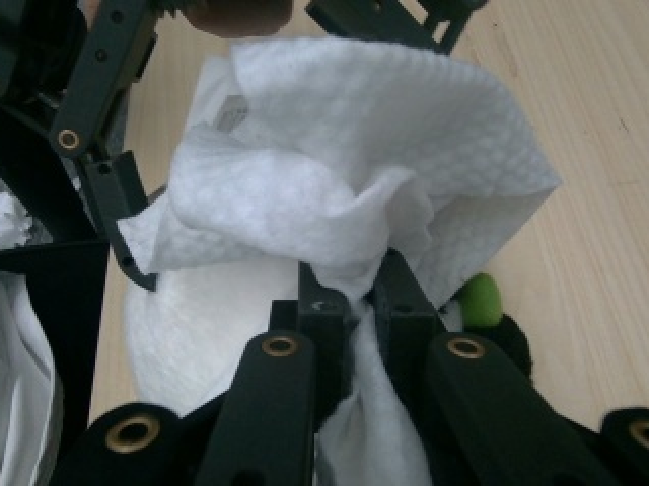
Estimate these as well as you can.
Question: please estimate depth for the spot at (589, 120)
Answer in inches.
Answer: 12.1 inches

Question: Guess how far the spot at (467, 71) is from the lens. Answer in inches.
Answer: 3.0 inches

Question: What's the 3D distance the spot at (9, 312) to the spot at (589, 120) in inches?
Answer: 17.6 inches

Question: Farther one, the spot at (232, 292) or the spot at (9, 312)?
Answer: the spot at (9, 312)

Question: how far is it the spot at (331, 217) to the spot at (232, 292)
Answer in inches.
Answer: 2.0 inches

